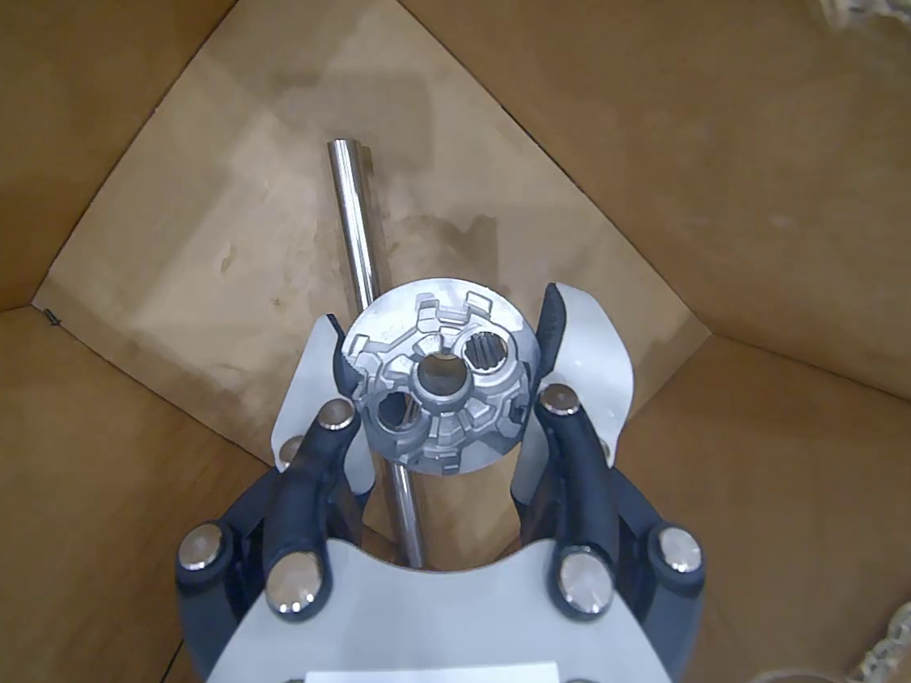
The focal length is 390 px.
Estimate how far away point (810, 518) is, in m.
0.13
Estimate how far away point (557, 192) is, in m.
0.19
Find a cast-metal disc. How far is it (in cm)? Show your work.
Location: (435, 390)
Edges: (423, 280), (469, 471)
Apparent span = √((469 - 423)² + (471 - 280)²) = 196 px
True span ≈ 5.6 cm
Distance = focal length · true span / apparent span = 390 · 5.6 / 196 = 11.1 cm
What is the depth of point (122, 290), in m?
0.18
